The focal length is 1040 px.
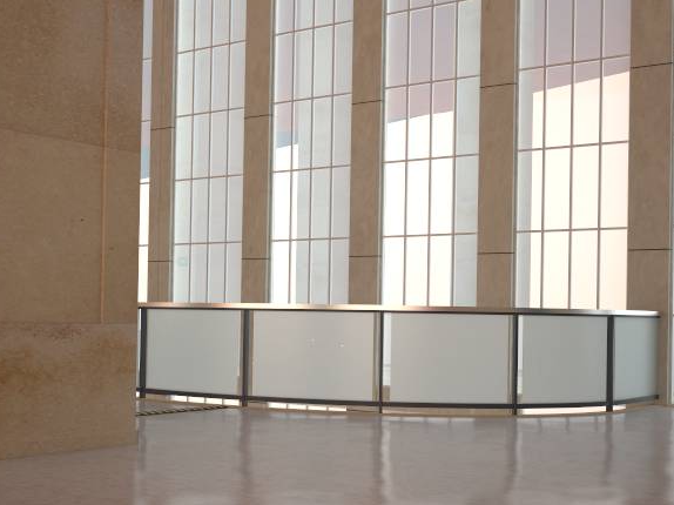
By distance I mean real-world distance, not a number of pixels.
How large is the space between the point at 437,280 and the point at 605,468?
11646 millimetres

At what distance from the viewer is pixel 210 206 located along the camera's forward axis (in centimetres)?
2666

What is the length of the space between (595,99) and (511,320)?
4717 mm

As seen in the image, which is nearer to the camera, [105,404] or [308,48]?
[105,404]

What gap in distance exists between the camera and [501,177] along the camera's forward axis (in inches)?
852

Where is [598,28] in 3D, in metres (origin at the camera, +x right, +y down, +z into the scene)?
(5.17, -4.41, 20.74)

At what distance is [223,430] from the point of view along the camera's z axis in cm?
1405

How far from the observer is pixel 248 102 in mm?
25897

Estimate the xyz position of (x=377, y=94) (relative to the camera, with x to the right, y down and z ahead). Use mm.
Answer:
(914, -3548, 23608)

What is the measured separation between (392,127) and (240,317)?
6.22m

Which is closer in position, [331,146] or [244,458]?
[244,458]

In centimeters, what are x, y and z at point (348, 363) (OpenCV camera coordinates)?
(18, 181, 1687)

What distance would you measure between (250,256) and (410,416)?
9.98 m

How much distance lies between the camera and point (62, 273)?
1173 centimetres

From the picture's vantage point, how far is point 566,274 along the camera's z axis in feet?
68.2

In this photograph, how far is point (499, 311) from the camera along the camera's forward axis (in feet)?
54.9

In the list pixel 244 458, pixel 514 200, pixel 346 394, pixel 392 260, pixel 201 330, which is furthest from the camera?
pixel 392 260

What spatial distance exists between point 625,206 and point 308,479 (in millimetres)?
12196

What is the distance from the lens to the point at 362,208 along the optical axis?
23.7 metres

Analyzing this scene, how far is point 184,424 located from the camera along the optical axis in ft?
48.2

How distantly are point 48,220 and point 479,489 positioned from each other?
5588mm

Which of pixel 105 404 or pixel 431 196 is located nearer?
pixel 105 404

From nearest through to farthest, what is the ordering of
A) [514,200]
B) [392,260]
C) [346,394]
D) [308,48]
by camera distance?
[346,394] → [514,200] → [392,260] → [308,48]
